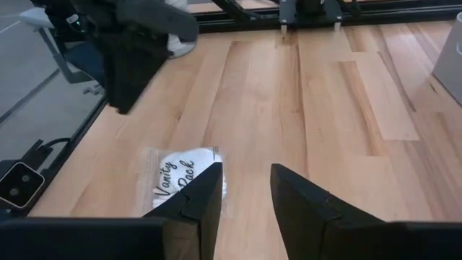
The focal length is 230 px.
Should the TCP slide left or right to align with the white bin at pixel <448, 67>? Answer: Right
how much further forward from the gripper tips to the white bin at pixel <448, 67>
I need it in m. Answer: 0.238 m
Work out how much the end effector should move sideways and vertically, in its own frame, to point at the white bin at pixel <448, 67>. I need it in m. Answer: Right: 0.294 m / up: 0.026 m
